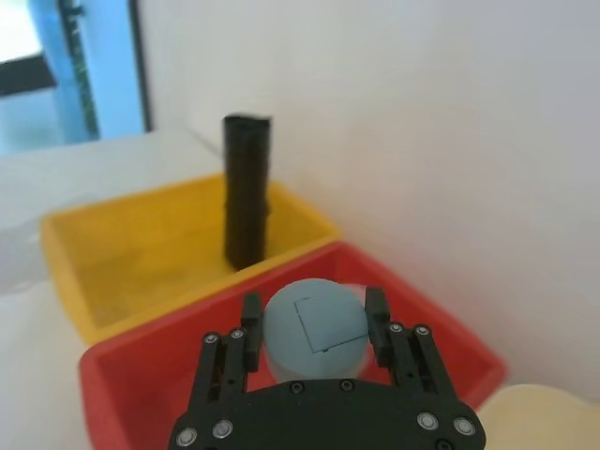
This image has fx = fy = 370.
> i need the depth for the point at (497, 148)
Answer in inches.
11.0
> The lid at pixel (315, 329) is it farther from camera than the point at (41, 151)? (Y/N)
N
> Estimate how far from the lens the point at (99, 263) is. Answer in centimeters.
39.5
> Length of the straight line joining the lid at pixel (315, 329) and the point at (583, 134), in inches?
8.6
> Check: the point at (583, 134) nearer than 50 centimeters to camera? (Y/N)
Y
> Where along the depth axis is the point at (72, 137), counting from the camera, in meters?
1.828
